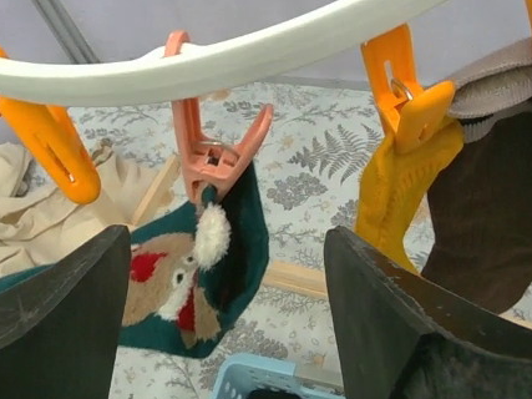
Which way the clipped brown sock at pixel (520, 211) moves to reach the light blue basket at pixel (252, 372), left or right in the image: left.
depth from camera, the orange clip at pixel (413, 107) vs the light blue basket at pixel (252, 372): closer
For the light blue basket at pixel (252, 372) to get to the orange clip at pixel (413, 107), it must be dragged across the image to the right.
